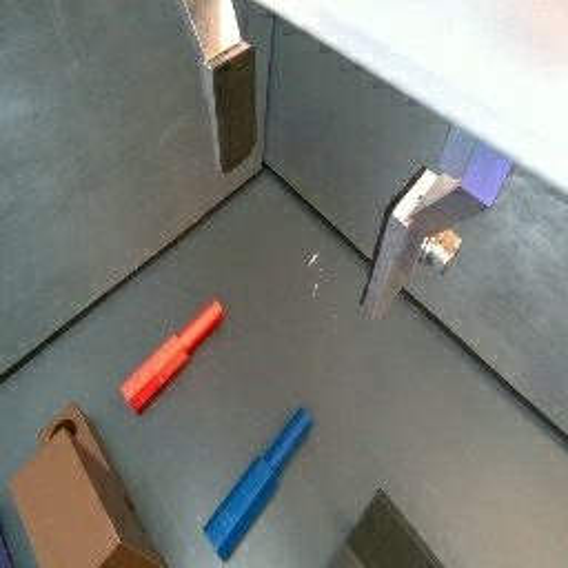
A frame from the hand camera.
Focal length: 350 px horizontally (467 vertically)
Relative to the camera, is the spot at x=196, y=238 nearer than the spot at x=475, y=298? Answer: no
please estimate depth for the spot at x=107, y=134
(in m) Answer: 0.34
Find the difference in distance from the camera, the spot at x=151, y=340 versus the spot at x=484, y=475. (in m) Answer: 0.06
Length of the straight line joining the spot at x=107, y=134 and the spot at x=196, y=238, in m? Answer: 0.12
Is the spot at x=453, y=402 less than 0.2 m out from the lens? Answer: no
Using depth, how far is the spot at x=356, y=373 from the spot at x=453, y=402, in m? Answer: 0.08
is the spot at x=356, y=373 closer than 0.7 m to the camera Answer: yes
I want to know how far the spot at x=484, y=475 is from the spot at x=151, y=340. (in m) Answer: 0.30
